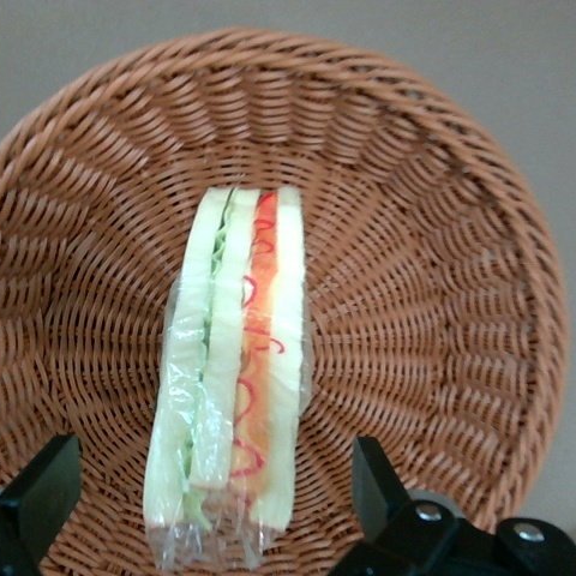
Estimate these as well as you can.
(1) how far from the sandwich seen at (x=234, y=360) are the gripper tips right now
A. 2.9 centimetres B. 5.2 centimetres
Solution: A
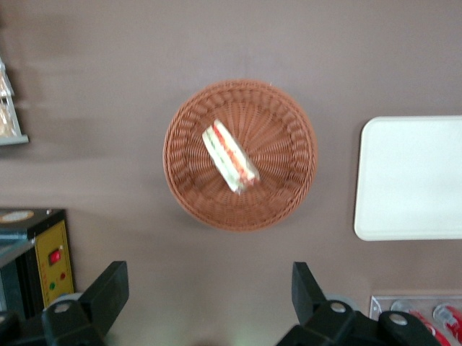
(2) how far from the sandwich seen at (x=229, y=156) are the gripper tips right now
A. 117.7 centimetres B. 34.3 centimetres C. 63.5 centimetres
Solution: B
